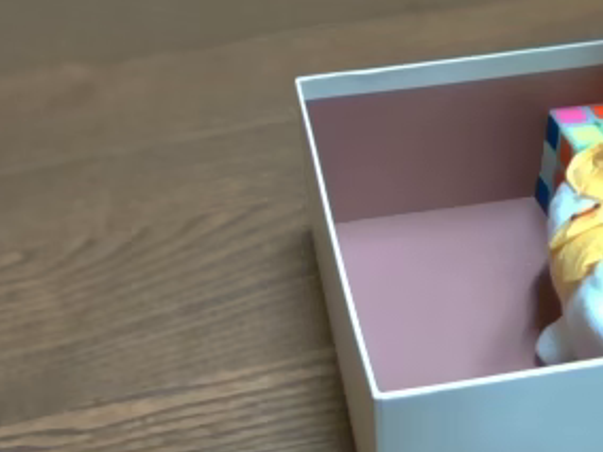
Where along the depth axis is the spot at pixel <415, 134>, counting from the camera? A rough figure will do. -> Around 34 centimeters
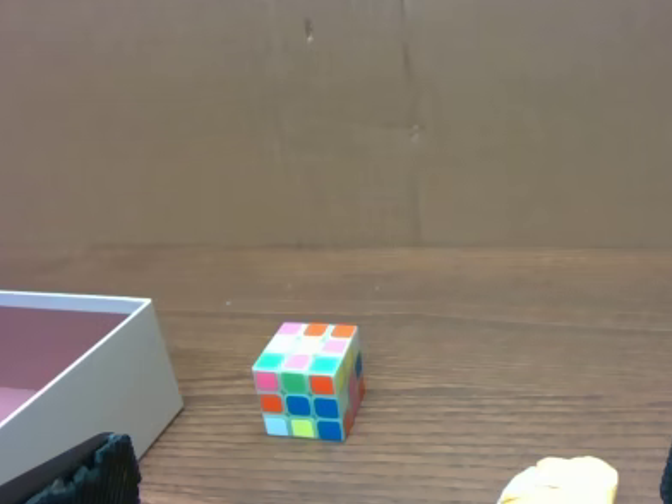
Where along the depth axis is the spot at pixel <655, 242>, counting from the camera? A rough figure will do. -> Around 56 centimeters
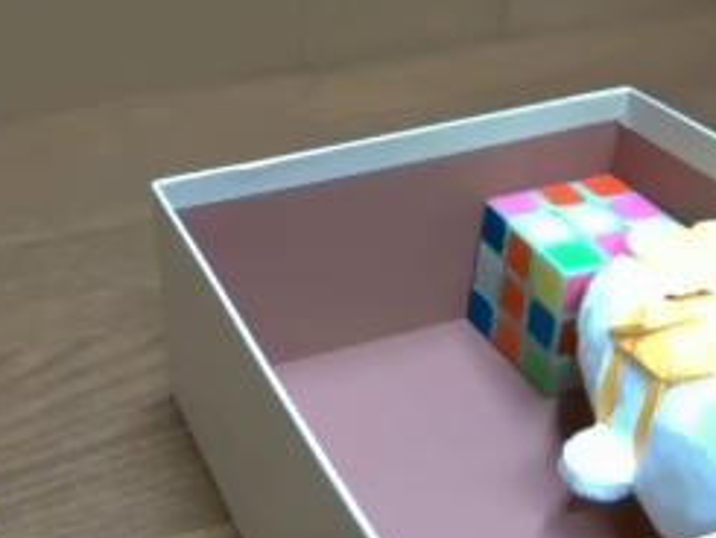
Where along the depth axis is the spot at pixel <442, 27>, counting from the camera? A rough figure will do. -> Around 66 centimeters
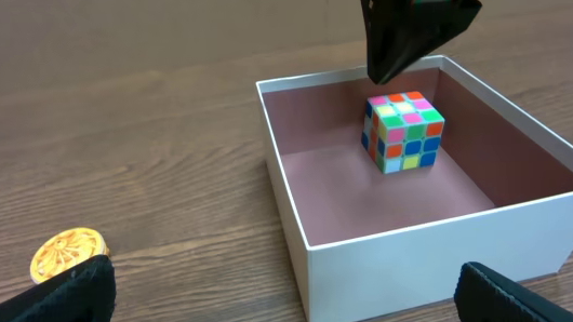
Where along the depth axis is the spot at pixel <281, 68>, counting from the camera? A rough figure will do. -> Around 54 centimeters
